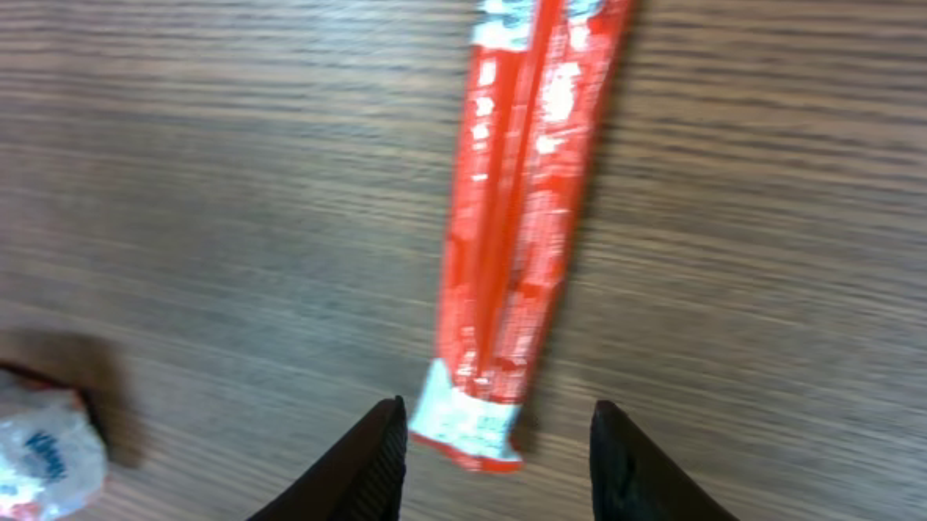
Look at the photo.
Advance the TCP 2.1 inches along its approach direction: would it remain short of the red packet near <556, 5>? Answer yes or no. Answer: no
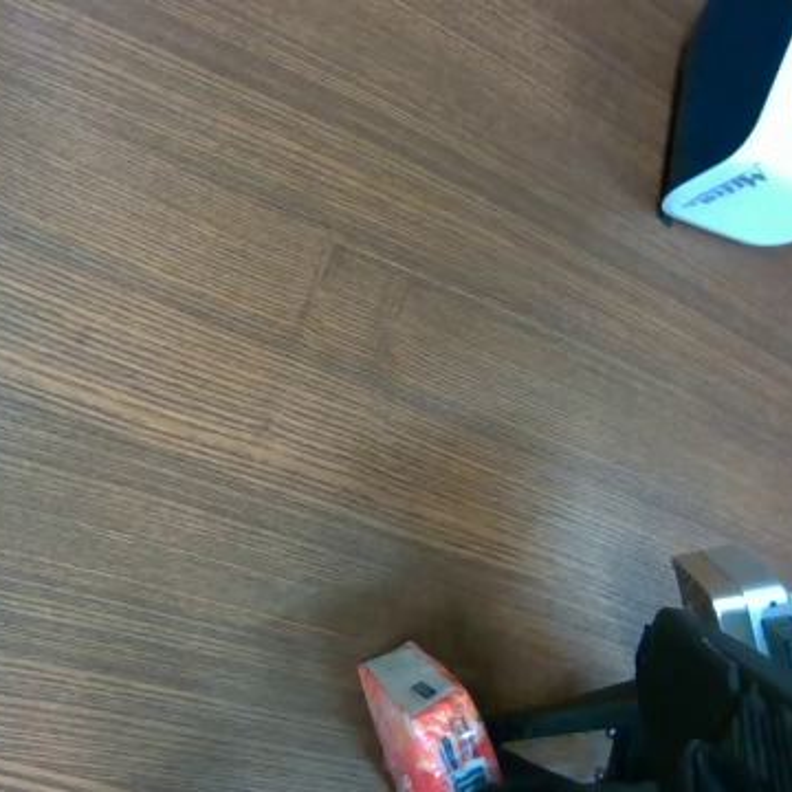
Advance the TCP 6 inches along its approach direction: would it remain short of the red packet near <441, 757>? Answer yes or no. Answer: no
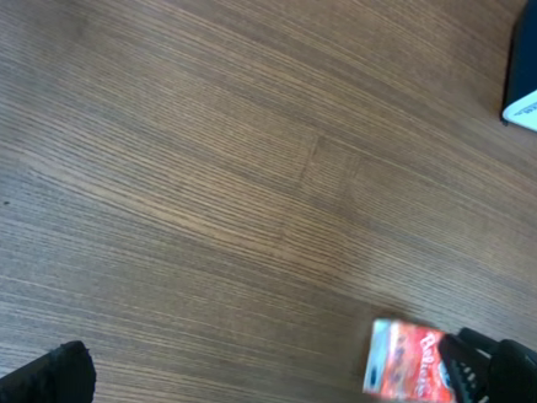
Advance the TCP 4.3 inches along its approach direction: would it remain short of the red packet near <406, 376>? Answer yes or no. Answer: yes
